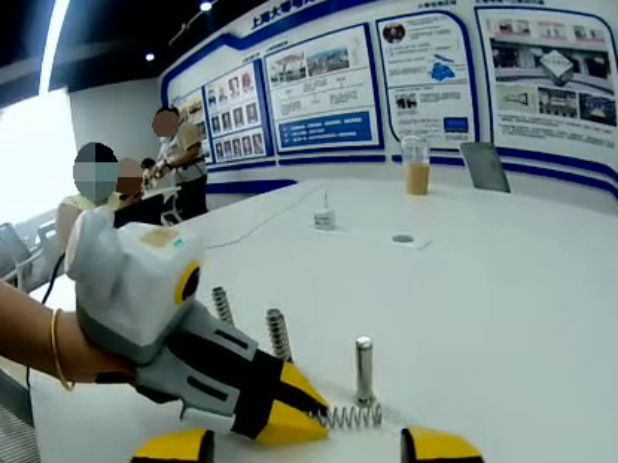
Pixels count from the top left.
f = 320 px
### Measure the straight-line distance from the spot at (440, 57) to the spot at (261, 75). Use feet. Reply in plain English.
They're about 5.9 feet apart.

### Checking: how far is the spot at (283, 57) from my camera right now (feet)? Reply in plain English.
8.8 feet.

### How far does the camera sit from the spot at (460, 366) (feet)? Reply in plain English.
Its depth is about 0.7 feet.

### checking depth order, the spot at (498, 79) or the spot at (530, 320) nearer the camera? Reply in plain English.
I'd say the spot at (530, 320).

### The spot at (261, 75) is how far from the camera (feet)? Reply in plain English.
The camera is 9.6 feet from the spot at (261, 75).

### When you look at this photo, can you tell me which of the two, the spot at (341, 76) or the spot at (440, 57), is positioned farther away from the camera that took it? Reply in plain English.
The spot at (341, 76) is further away.

### Based on this photo, what's the distance between the spot at (460, 366) and the spot at (283, 57) (feet)? Reply in plain English.
~10.1 feet

